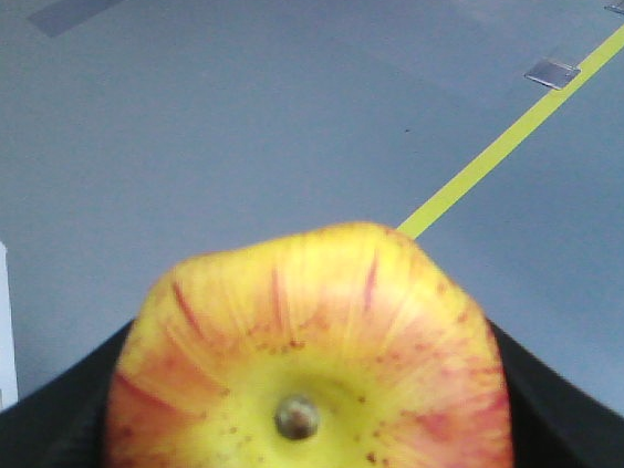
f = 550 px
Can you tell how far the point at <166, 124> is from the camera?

5.6 ft.

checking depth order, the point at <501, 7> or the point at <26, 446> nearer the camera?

The point at <26, 446>.

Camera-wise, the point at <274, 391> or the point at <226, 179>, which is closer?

The point at <274, 391>.

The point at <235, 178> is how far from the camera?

5.0 ft.

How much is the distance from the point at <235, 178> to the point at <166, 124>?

1.2 ft.

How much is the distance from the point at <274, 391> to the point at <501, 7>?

6.7 ft.

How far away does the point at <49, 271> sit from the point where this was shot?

4.6 ft.

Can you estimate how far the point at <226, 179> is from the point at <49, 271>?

1.7 ft.

